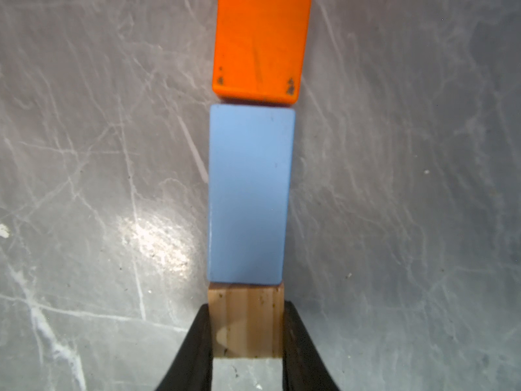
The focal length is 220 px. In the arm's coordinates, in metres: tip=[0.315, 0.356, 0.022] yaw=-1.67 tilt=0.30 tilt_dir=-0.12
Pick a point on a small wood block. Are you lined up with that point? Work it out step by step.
Small wood block: at (246, 308)
Going straight down, the gripper lands at: (250, 315)
Error right in the image ~ -0.001 m
Error up in the image ~ 0.010 m
Image right, in the arm's axes = (cos(yaw), sin(yaw)) = (cos(-1.67), sin(-1.67)) = (-0.099, -0.995)
Image up, in the arm's axes = (-sin(yaw), cos(yaw)) = (0.995, -0.099)
Move = error right * image right + error up * image up = -0.001 * (-0.099, -0.995) + 0.010 * (0.995, -0.099) = (0.010, 0.000) m
Goal = tip + move = (0.315, 0.356) + (0.010, 0.000) = (0.325, 0.356) m
Distance to move = sqrt(0.010**2 + 0.000**2) = 0.010 m
Lined up (within 0.02 m)? 0.010 < 0.02, so yes
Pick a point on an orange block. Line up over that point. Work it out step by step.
Orange block: at (261, 27)
Going straight down, the gripper lands at: (250, 315)
Error right in the image ~ 0.003 m
Error up in the image ~ 0.101 m
Image right, in the arm's axes = (cos(yaw), sin(yaw)) = (cos(-1.67), sin(-1.67)) = (-0.099, -0.995)
Image up, in the arm's axes = (-sin(yaw), cos(yaw)) = (0.995, -0.099)
Move = error right * image right + error up * image up = 0.003 * (-0.099, -0.995) + 0.101 * (0.995, -0.099) = (0.100, -0.013) m
Goal = tip + move = (0.315, 0.356) + (0.100, -0.013) = (0.415, 0.343) m
Distance to move = sqrt(0.100**2 + (-0.013)**2) = 0.101 m
Lined up already (within 0.02 m)? 0.101 >= 0.02, so no
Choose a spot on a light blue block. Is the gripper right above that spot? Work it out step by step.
Light blue block: at (250, 153)
Going straight down, the gripper lands at: (250, 315)
Error right in the image ~ 0.000 m
Error up in the image ~ 0.064 m
Image right, in the arm's axes = (cos(yaw), sin(yaw)) = (cos(-1.67), sin(-1.67)) = (-0.099, -0.995)
Image up, in the arm's axes = (-sin(yaw), cos(yaw)) = (0.995, -0.099)
Move = error right * image right + error up * image up = 0.000 * (-0.099, -0.995) + 0.064 * (0.995, -0.099) = (0.064, -0.006) m
Goal = tip + move = (0.315, 0.356) + (0.064, -0.006) = (0.379, 0.350) m
Distance to move = sqrt(0.064**2 + (-0.006)**2) = 0.064 m
Lined up (within 0.02 m)? 0.064 >= 0.02, so no
